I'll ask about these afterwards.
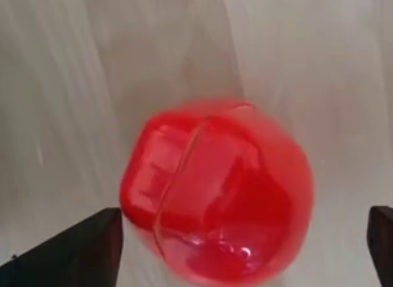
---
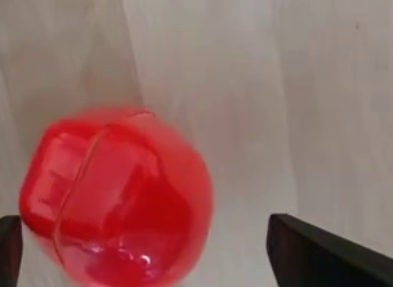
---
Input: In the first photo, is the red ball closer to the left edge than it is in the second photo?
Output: no
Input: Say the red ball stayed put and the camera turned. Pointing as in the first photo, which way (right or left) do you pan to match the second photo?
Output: right
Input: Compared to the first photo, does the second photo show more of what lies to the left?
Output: no
